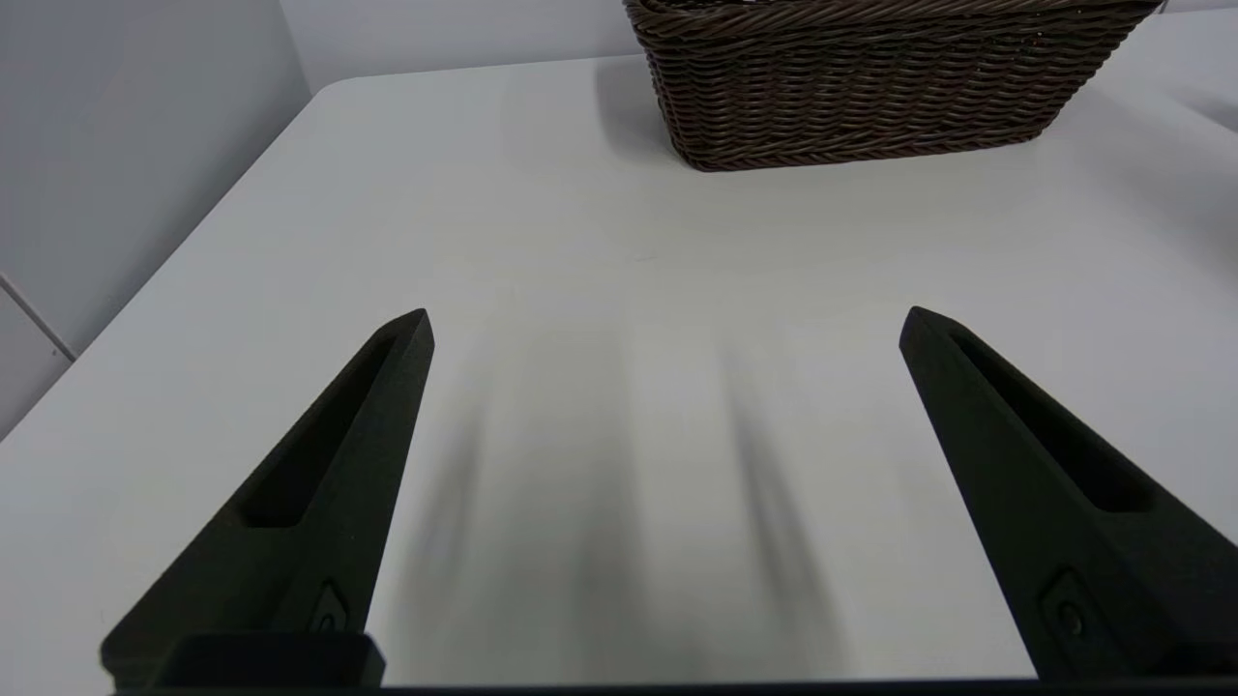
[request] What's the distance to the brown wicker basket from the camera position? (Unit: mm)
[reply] 341 mm
